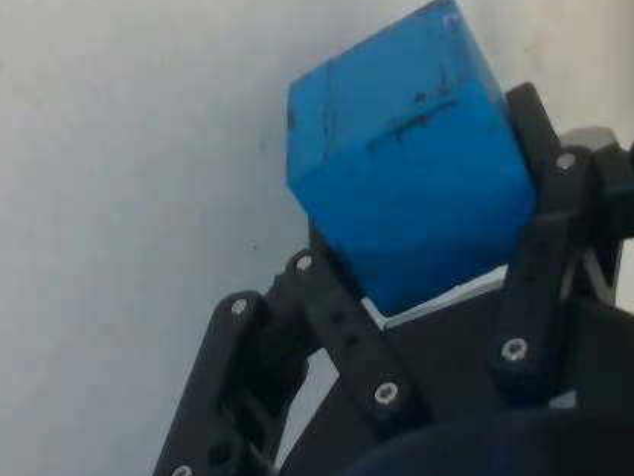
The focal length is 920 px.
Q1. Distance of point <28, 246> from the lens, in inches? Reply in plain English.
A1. Point <28, 246> is at a depth of 15 inches.

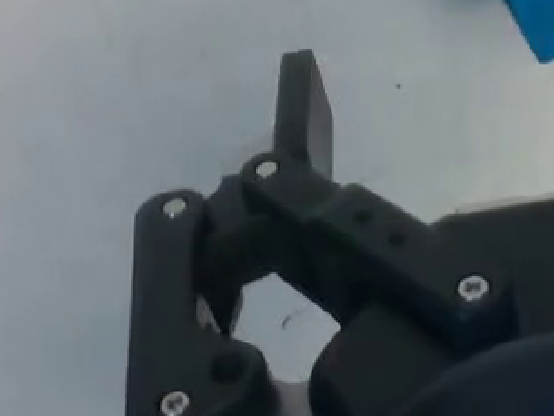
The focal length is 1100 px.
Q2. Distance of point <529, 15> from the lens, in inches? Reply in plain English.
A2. Point <529, 15> is at a depth of 12 inches.

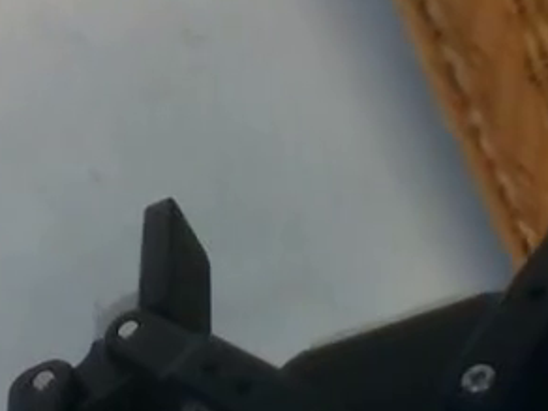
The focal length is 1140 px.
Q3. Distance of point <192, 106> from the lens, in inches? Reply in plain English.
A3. Point <192, 106> is at a depth of 17 inches.

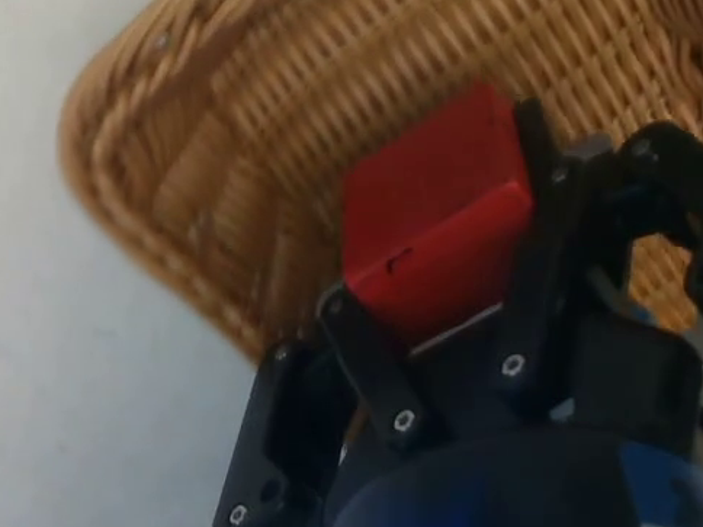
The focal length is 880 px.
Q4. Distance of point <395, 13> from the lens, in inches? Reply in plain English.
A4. Point <395, 13> is at a depth of 11 inches.

